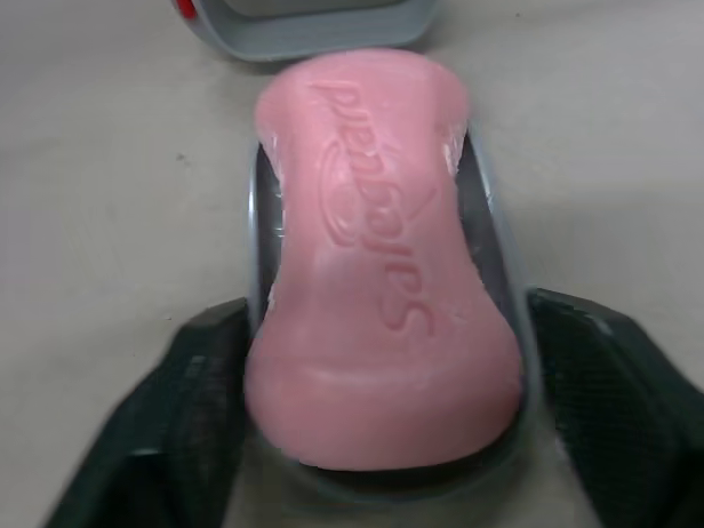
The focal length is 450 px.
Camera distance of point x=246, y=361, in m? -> 0.082m
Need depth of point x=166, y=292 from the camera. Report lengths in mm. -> 107mm
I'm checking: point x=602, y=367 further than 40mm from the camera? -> yes
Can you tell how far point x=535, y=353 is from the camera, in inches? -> 3.5in
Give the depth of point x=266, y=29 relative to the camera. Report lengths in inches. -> 4.8in
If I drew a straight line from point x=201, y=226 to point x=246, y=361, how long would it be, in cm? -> 4.7cm
